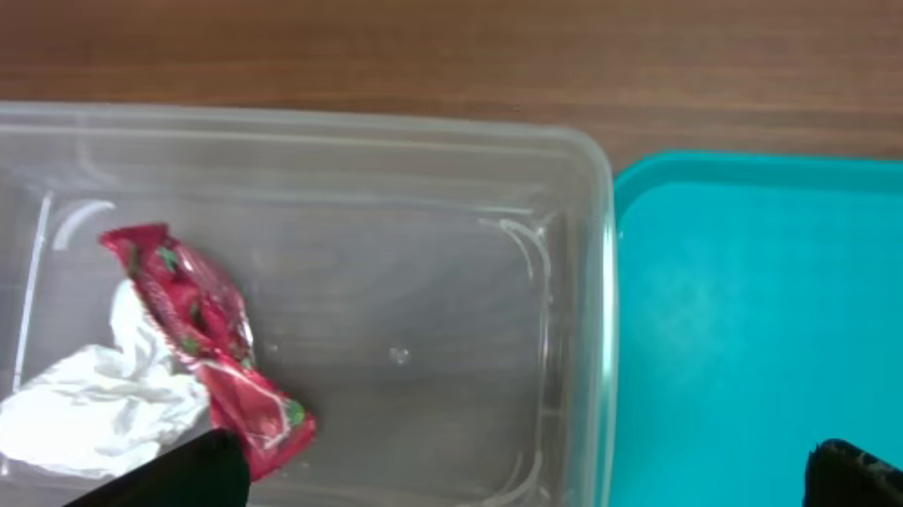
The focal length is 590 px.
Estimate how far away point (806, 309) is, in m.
0.307
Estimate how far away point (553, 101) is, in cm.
33.0
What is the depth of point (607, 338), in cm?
20.7
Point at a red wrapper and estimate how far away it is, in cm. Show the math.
Pixel: (192, 298)
Edge pixels: (145, 226), (288, 458)
Size in pixels = sqrt((288 - 145)^2 + (458 - 226)^2) = 273 px
Real size: about 12.9 cm
Depth = focal length * real size / size in pixels = 590 * 12.9 / 273 = 27.9 cm
